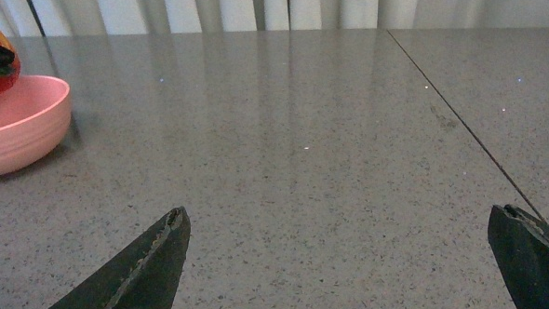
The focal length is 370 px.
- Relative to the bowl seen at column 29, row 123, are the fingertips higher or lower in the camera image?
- lower
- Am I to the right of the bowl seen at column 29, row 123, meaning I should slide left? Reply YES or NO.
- YES
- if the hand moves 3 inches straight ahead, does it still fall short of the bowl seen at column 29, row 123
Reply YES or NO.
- YES
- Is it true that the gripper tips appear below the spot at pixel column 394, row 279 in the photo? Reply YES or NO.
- NO
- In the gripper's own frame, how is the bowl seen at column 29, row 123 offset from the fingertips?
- 8.8 inches to the left, then 2.8 inches down, then 7.1 inches forward
